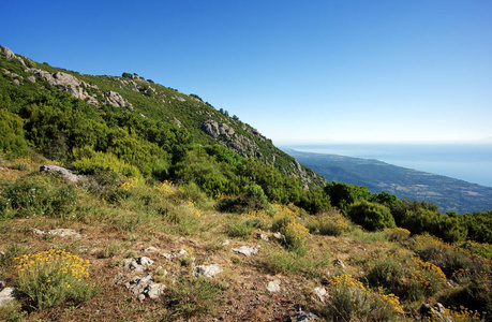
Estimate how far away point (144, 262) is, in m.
3.50
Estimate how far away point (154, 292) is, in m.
2.90
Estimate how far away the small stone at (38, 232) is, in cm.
374.5
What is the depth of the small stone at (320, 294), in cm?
339.5
